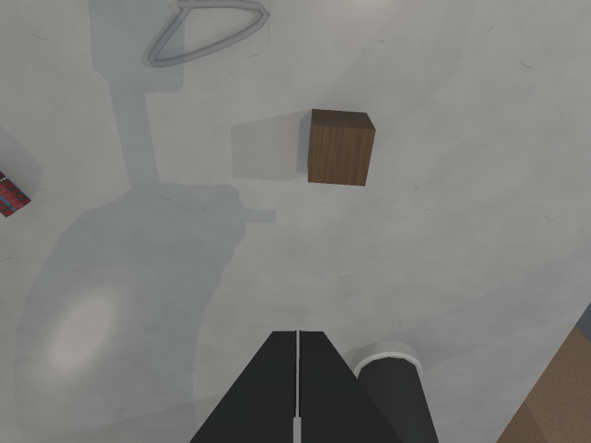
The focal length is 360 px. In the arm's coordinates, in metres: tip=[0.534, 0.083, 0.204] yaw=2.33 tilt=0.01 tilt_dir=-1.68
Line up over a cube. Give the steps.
Cube: at (340, 147)
Going straight down, the gripper lands at: (302, 118)
Gap right in the picture ≈ 0.029 m
Gap up in the picture ≈ -0.008 m
Picture right, in the arm's axes = (cos(yaw), sin(yaw)) = (cos(2.33), sin(2.33)) = (-0.688, 0.725)
Picture up, in the arm's axes = (-sin(yaw), cos(yaw)) = (-0.725, -0.688)
Move = gap right × picture right + gap up × picture up = 0.029 × (-0.688, 0.725) + (-0.008) × (-0.725, -0.688) = (-0.014, 0.027) m
Goal = tip + move = (0.534, 0.083) + (-0.014, 0.027) = (0.520, 0.110) m
Length of the move = √((-0.014)² + 0.027²) = 0.030 m
Lined up before moving (within 0.02 m)? 0.030 ≥ 0.02, so no
